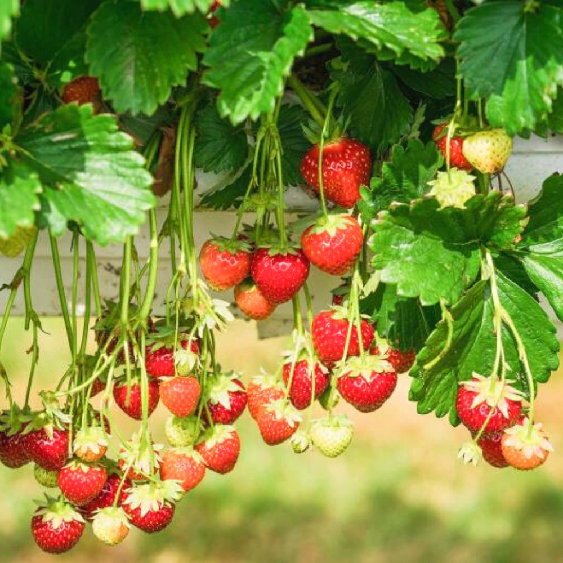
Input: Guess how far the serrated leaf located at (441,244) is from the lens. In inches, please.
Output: It's about 35.2 inches away.
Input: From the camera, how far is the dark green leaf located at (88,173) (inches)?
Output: Approximately 32.9 inches.
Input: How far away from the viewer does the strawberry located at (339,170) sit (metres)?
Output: Maybe 0.938 metres.
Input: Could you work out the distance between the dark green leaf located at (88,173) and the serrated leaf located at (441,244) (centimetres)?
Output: About 18.7 centimetres, straight-line.
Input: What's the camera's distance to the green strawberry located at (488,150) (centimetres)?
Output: Estimated at 87.9 centimetres.
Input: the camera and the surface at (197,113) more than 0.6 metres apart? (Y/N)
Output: Y
